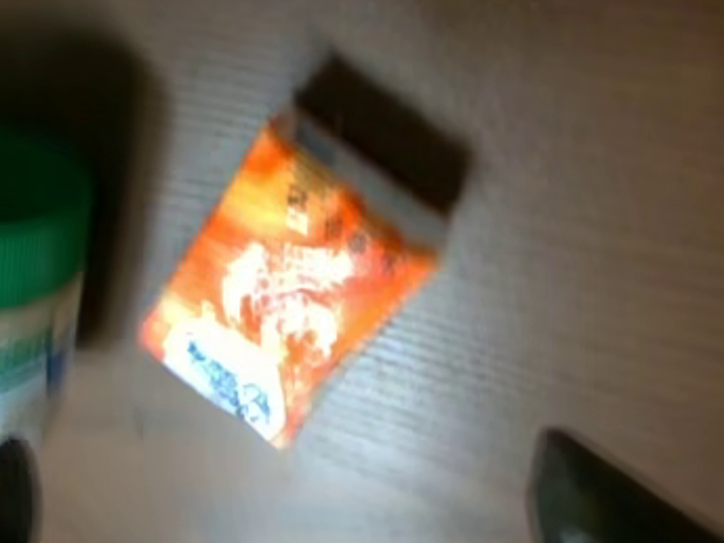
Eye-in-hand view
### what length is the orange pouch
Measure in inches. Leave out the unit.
2.9

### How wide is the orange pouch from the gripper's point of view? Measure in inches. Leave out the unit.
1.8

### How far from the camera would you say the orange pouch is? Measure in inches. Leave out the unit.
6.1

